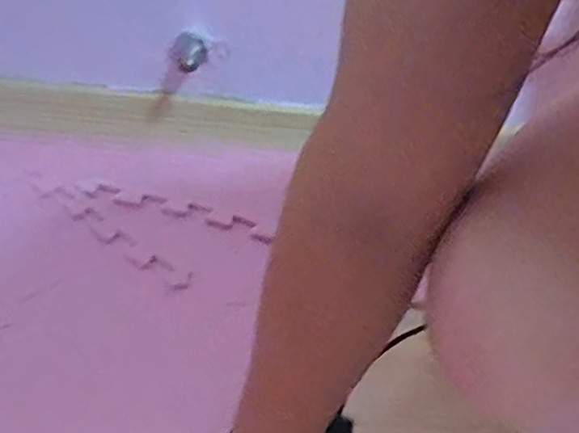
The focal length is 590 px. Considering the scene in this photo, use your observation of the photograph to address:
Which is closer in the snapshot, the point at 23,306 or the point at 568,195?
the point at 568,195

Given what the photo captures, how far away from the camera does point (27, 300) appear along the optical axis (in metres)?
0.563

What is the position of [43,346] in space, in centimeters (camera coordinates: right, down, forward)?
(-23.5, 12.5, 56.0)

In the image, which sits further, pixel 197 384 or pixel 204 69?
pixel 204 69

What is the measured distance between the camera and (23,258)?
1.996 ft

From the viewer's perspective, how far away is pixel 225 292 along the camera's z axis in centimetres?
62.4

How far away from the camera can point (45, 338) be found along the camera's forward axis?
56.1cm

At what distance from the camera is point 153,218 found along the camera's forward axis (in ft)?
2.244

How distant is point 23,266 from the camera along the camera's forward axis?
1.956 ft

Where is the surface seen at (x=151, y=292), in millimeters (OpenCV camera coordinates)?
(-141, 78, 602)

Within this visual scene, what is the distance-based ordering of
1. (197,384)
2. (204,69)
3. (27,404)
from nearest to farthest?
(27,404) → (197,384) → (204,69)

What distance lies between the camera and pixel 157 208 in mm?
699

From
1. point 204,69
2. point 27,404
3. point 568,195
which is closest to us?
point 568,195

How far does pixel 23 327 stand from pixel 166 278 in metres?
0.141

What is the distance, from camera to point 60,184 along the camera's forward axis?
711 mm

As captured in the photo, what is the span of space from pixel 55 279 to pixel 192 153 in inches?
10.92

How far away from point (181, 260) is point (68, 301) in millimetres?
120

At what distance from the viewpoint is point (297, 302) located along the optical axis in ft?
1.143

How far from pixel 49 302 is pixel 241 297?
191mm

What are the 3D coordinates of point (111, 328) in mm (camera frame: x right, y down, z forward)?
(-176, 111, 583)

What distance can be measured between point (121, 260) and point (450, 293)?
16.31 inches

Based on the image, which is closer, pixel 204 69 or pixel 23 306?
pixel 23 306

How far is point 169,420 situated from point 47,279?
0.191 metres
